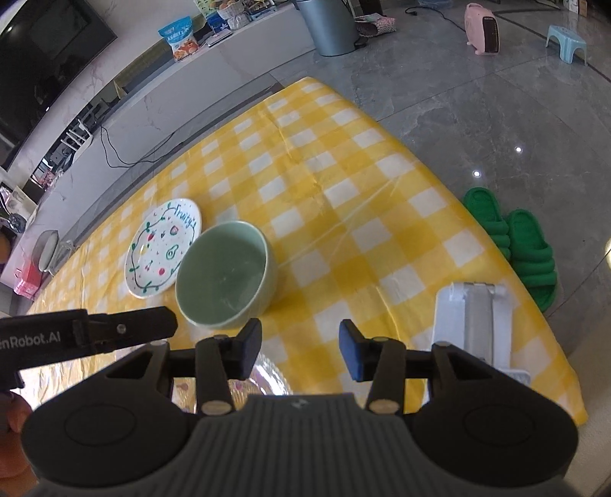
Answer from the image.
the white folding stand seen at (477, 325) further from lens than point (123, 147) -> no
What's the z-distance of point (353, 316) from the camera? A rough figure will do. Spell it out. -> two hundred thirty millimetres
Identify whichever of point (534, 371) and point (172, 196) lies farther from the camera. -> point (172, 196)
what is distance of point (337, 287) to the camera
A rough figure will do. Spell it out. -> two hundred forty-seven millimetres
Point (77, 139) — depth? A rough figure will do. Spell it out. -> one thousand three hundred three millimetres
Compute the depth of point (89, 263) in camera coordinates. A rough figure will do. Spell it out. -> four hundred forty-three millimetres
